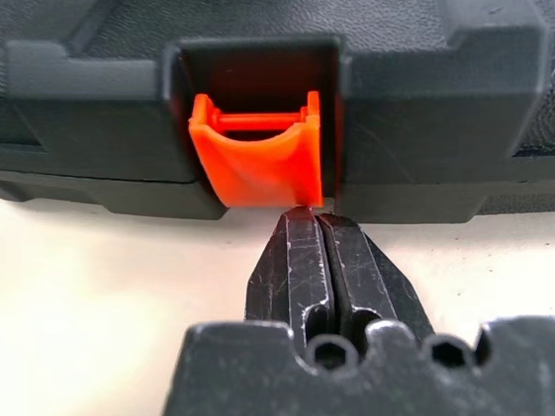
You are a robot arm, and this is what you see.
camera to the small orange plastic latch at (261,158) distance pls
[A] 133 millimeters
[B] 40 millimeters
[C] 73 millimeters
[C] 73 millimeters
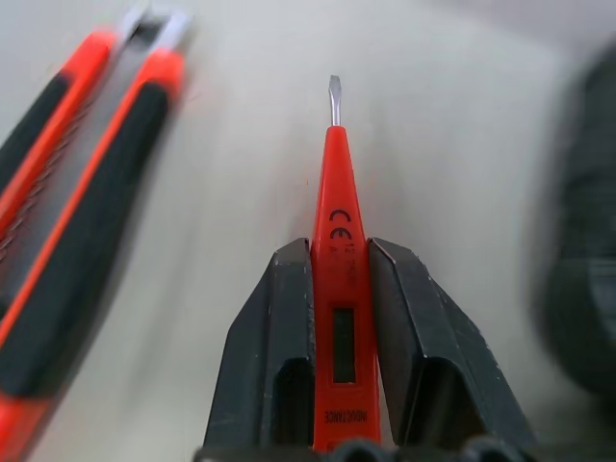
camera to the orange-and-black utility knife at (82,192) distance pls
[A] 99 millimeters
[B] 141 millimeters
[A] 99 millimeters
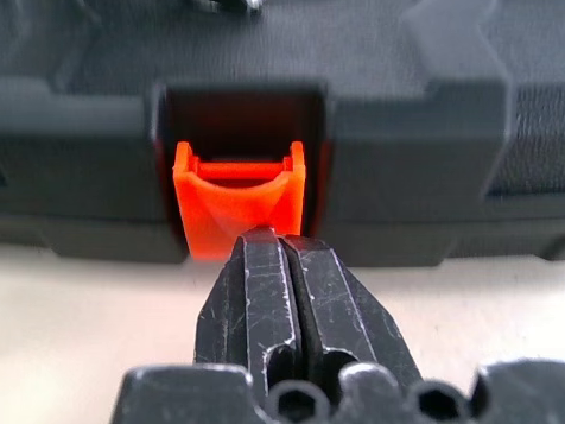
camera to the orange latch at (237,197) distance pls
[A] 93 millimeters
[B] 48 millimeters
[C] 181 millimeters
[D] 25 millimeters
[A] 93 millimeters
